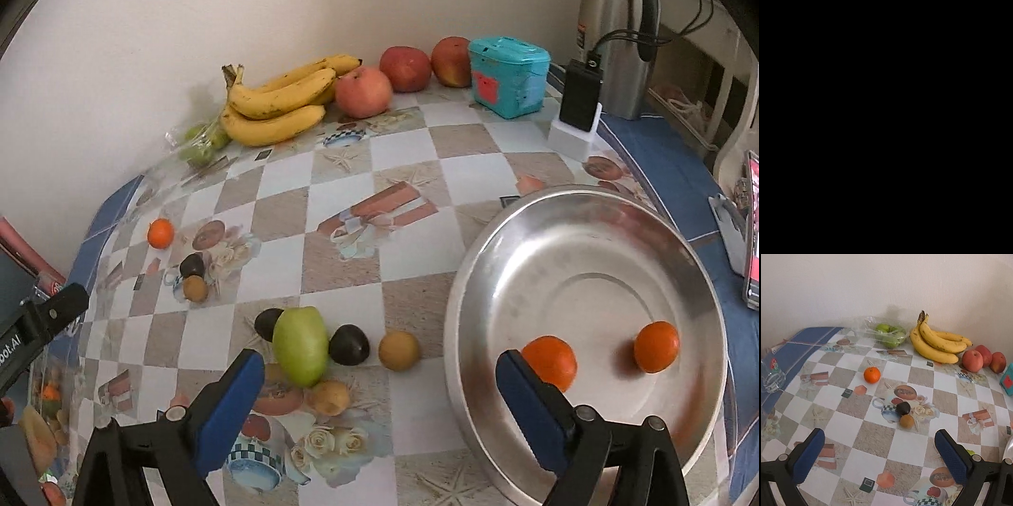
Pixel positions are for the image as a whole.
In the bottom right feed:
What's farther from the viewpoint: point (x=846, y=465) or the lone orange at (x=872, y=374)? lone orange at (x=872, y=374)
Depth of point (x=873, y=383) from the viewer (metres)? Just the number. 0.318
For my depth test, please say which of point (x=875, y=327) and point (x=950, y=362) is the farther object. point (x=875, y=327)
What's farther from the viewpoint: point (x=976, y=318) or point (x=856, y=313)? point (x=856, y=313)
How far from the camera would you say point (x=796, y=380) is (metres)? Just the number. 0.317
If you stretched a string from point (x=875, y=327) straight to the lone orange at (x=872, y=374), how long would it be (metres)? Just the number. 0.261
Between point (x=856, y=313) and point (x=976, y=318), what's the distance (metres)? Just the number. 0.471
